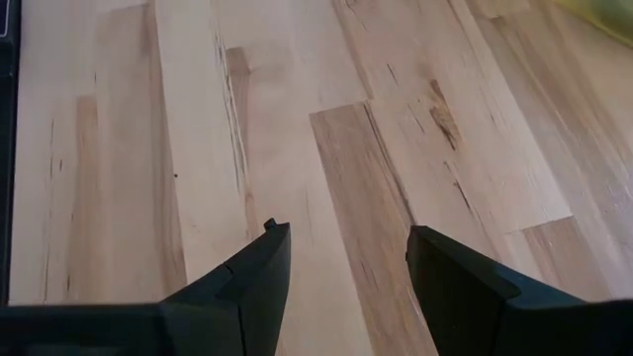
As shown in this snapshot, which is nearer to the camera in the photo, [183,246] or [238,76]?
[183,246]

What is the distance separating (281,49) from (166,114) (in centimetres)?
8.8

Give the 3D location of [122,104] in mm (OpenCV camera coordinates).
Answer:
(-131, -49, 209)

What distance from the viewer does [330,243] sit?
18.1 centimetres

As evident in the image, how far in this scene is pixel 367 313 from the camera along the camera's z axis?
170 millimetres

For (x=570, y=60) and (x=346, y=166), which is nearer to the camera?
(x=346, y=166)

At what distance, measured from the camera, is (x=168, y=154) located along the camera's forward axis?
0.650 feet

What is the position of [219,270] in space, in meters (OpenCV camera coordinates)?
(-0.023, 0.020, 0.072)

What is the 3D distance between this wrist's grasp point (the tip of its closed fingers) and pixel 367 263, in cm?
7.6

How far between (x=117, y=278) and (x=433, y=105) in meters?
0.214

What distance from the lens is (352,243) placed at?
18.1cm

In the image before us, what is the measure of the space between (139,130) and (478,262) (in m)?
0.205

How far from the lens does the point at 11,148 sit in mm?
198

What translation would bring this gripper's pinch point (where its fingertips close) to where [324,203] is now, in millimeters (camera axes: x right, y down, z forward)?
(-9, -4, 79)

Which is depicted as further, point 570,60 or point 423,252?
point 570,60

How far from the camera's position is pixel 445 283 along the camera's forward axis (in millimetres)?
79

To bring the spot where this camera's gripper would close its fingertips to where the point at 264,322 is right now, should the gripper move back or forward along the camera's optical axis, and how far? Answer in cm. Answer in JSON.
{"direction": "back", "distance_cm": 3.6}

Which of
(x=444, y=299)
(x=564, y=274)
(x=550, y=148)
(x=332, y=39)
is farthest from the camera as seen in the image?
(x=332, y=39)

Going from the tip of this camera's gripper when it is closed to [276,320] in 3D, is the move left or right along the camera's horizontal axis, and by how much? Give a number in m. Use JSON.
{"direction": "left", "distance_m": 0.023}

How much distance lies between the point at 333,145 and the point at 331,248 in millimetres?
62

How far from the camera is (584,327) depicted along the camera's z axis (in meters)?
0.043

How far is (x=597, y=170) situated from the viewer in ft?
0.636

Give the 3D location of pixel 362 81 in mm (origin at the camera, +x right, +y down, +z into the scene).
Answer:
(27, -64, 214)

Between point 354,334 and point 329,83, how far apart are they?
0.152 m

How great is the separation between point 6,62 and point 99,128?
82 mm

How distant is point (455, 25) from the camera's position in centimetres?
22.8

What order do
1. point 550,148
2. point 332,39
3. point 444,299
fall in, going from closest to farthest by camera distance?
point 444,299
point 550,148
point 332,39
